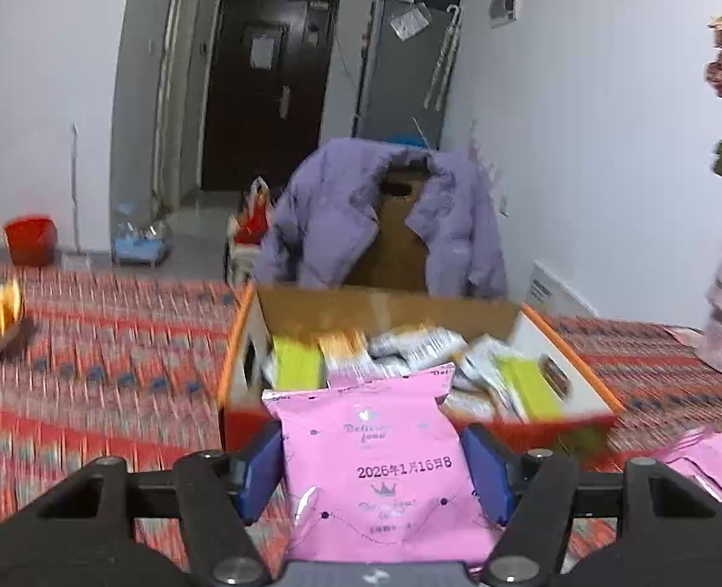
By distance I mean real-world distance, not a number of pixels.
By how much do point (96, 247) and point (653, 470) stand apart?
3.00 m

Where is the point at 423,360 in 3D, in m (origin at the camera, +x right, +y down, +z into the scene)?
(0.062, 0.066, 0.462)

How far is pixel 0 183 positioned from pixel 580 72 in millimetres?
3127

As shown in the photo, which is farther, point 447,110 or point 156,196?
point 156,196

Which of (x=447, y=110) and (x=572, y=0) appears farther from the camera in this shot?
(x=447, y=110)

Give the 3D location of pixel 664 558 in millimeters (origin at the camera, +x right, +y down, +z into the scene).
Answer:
(44, 39, 51)

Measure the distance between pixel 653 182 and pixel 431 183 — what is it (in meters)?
0.59

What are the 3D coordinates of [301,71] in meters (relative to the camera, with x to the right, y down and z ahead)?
(-0.597, -2.186, 4.286)

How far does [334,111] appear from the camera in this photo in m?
4.47

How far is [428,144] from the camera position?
295.3 centimetres

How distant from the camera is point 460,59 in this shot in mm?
2628

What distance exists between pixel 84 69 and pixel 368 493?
286.5cm

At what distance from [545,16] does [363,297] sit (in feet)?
5.54

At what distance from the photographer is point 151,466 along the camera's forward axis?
12.63 inches

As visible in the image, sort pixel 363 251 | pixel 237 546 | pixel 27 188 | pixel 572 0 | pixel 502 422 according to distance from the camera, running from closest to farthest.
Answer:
pixel 237 546, pixel 502 422, pixel 363 251, pixel 572 0, pixel 27 188

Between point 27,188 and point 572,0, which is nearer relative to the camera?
point 572,0

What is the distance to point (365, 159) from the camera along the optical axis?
4.004ft

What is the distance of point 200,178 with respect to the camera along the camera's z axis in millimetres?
4584

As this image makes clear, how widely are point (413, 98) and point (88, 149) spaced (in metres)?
2.01

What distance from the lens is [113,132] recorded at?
7.690ft

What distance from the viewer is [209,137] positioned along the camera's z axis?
14.520ft

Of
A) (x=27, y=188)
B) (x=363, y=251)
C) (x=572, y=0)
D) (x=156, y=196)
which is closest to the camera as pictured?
(x=363, y=251)

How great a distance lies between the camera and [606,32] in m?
1.16
